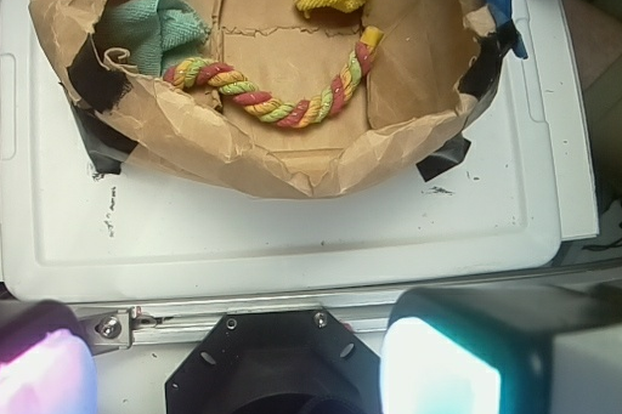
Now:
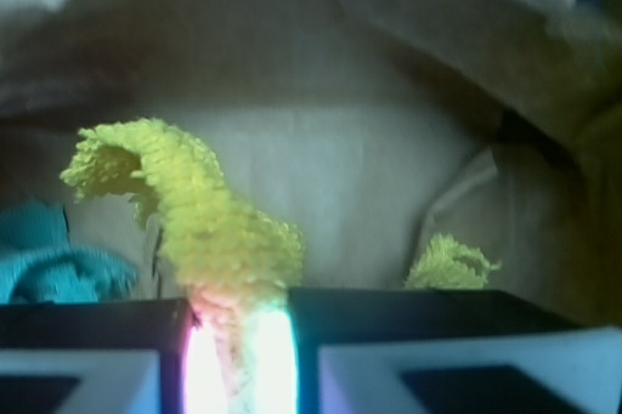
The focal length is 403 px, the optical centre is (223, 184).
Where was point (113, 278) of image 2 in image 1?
[200, 19]
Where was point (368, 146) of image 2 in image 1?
out of view
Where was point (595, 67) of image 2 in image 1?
out of view
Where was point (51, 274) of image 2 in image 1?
[169, 11]
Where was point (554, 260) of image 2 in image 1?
[444, 4]
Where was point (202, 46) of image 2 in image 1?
out of view
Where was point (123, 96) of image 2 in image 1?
out of view
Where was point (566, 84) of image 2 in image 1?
out of view
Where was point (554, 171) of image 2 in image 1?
out of view
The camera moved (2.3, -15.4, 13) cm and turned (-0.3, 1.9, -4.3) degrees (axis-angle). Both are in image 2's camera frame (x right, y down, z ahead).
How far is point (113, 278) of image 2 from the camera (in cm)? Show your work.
Match in image 1: (200, 19)
Lens distortion: small
Without the rotation = (200, 19) rotated by (0.3, -1.9, 4.3) degrees = (199, 14)
Parallax in y = 14 - 278 = -264 px
Pixels from centre = 14 - 184 = -170 px
Depth = (focal length · move down - pixels from centre · move ahead) / parallax = (403 · (-15.4) - (-170) · 13) / (-264) = (-6206.2 - (-2210)) / (-264) = -3996.2 / (-264) = 15.1 cm
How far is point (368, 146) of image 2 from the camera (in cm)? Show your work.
Match in image 1: out of view, so can't triangulate
Depth ≈ 17.4 cm
